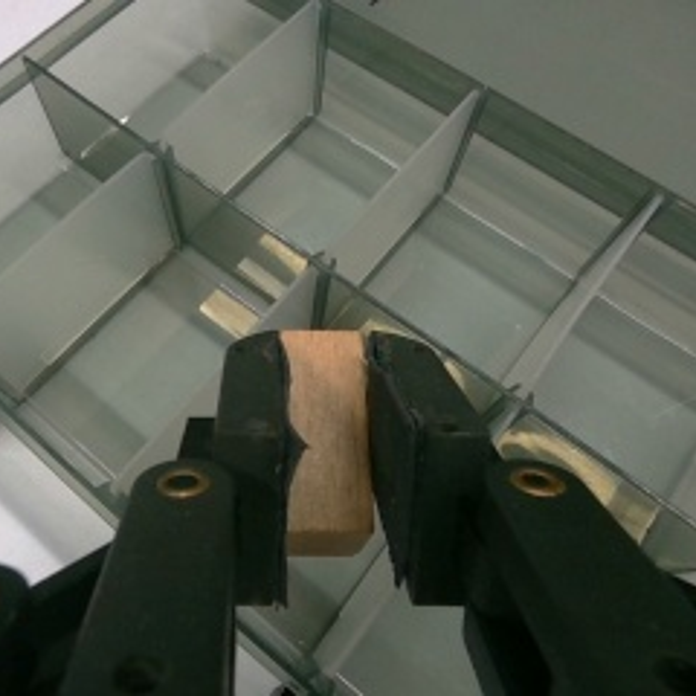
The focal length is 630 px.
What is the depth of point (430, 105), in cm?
16.9
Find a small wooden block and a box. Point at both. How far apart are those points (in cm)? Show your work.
Small wooden block: pixel (329, 448), depth ≈ 9.4 cm
Box: pixel (137, 274), depth ≈ 17.4 cm
Difference in the image plane ≈ 5.7 cm
Depth difference = 17.4 - 9.4 = 8.0 cm
Total distance = sqrt(difference in the image plane^2 + depth difference^2) = sqrt(5.7^2 + 8.0^2) = 9.8 cm
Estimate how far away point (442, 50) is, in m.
0.21
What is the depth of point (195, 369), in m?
0.17
